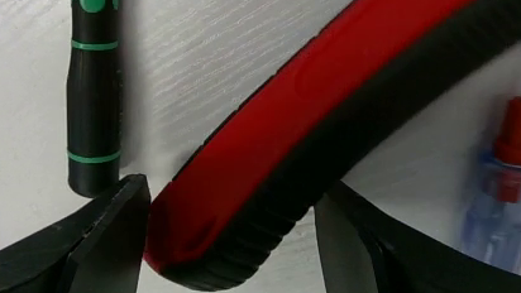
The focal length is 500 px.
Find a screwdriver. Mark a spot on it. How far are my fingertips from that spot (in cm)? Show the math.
Where the fingertips would meet: at (229, 187), depth ≈ 14.9 cm
Screwdriver: at (95, 76), depth ≈ 14.2 cm
Forward = object depth - fingertip depth = 14.2 - 14.9 = -0.7 cm
Right of the fingertips ≈ -3.8 cm
Down from the fingertips ≈ -3.3 cm
Total distance = sqrt(forward^2 + right^2 + down^2) = sqrt((-0.7)^2 + (-3.8)^2 + (-3.3)^2) = 5.1 cm
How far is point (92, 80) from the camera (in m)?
0.142
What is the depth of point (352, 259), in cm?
10.2
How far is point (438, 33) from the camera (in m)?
0.109
